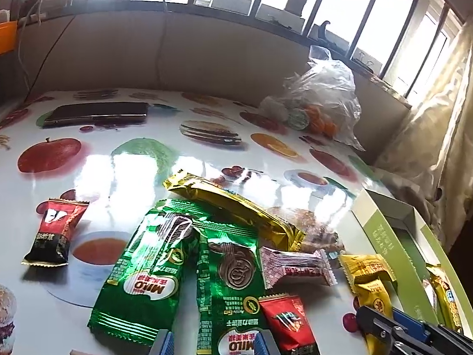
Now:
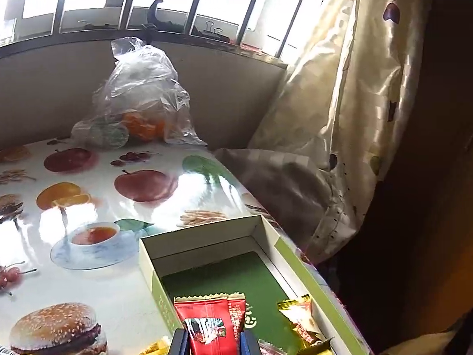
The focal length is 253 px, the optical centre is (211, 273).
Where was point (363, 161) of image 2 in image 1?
[458, 200]
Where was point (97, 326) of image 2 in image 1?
[335, 233]
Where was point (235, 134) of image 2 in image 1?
[364, 152]
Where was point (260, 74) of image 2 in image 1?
[391, 108]
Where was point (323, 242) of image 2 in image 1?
hidden
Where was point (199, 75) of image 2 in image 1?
hidden
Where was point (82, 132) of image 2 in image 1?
[273, 105]
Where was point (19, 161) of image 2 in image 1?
[212, 106]
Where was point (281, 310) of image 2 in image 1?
[427, 267]
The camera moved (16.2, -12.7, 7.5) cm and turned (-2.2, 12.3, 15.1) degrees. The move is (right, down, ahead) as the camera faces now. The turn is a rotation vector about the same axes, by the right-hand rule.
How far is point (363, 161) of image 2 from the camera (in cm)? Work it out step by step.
Same point in image 1: (458, 200)
Lens distortion: too large to triangulate
Depth ≈ 48.9 cm
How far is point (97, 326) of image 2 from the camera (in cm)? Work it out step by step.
Same point in image 1: (335, 233)
Lens distortion: too large to triangulate
Depth ≈ 19.9 cm
